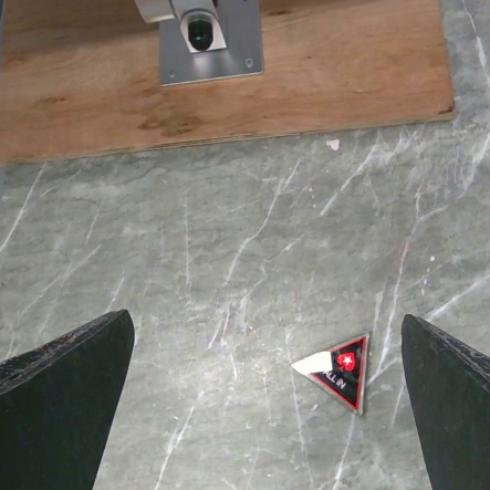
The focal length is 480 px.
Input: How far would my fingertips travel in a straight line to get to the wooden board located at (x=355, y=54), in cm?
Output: ~37.1cm
